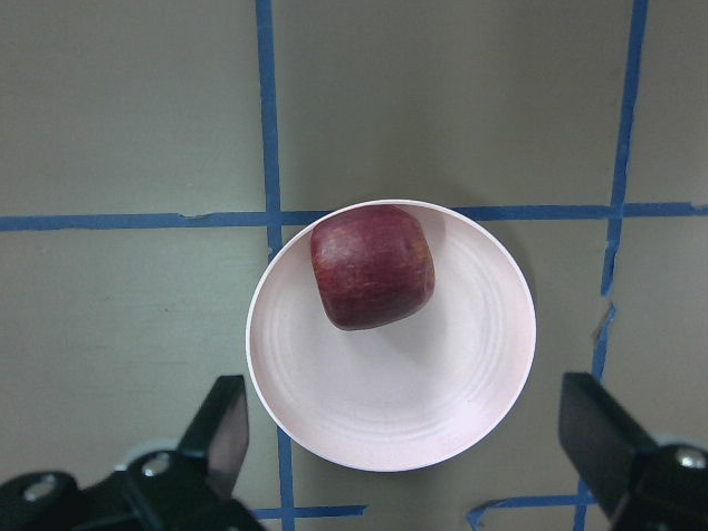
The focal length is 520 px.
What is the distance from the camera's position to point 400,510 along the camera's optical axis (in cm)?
41.9

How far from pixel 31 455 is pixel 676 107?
0.53 meters

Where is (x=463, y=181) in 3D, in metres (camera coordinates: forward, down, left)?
(0.354, -0.057, -0.075)

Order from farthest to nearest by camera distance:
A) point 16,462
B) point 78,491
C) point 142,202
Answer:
point 16,462 > point 142,202 > point 78,491

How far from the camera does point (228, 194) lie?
0.35m

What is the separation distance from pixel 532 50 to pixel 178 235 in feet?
0.87

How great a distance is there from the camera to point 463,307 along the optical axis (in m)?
0.37

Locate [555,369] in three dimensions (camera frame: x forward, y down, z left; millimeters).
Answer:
(391, 79, -152)

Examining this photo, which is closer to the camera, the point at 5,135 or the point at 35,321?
the point at 5,135

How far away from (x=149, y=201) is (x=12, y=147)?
9.1cm

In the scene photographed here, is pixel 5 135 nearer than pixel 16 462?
Yes

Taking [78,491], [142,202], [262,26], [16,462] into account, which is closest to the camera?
[78,491]

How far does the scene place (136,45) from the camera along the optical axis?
32.8 cm

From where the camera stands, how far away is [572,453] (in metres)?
0.14

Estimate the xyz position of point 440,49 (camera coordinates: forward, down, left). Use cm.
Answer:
(33.3, -13.8, -5.5)

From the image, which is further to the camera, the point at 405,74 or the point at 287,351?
the point at 287,351

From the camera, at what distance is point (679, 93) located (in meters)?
0.34

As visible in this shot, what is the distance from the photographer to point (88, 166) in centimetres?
34.6

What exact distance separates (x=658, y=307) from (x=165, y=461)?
382 mm

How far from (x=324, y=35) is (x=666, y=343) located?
33.1 centimetres

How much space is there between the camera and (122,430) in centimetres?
39.4

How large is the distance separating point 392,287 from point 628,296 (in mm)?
201

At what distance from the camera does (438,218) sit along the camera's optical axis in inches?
13.24
